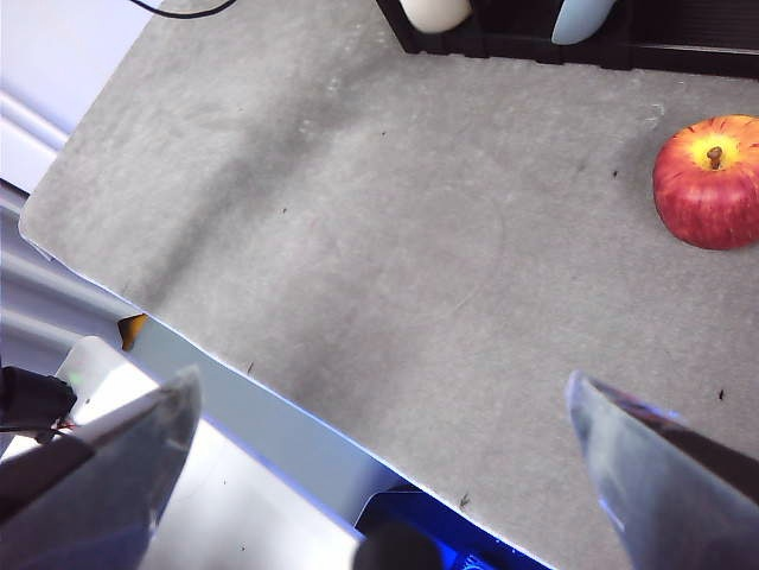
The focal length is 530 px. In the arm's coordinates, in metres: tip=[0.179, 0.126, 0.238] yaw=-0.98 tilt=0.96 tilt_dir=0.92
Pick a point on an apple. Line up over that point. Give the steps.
Apple: pixel (707, 165)
Going straight down, the gripper lands at: (548, 507)
Gap right in the image: about 0.120 m
Gap up in the image: about 0.161 m
Image right, in the arm's axes = (cos(yaw), sin(yaw)) = (cos(-0.98), sin(-0.98)) = (0.557, -0.830)
Image up, in the arm's axes = (-sin(yaw), cos(yaw)) = (0.830, 0.557)
Move = gap right * image right + gap up * image up = 0.120 * (0.557, -0.830) + 0.161 * (0.830, 0.557) = (0.200, -0.010) m
New position = tip + move = (0.179, 0.126) + (0.200, -0.010) = (0.379, 0.116) m
Length of the move = sqrt(0.200^2 + (-0.010)^2) = 0.200 m
Lined up before the move (within 0.02 m)? 0.200 >= 0.02, so no
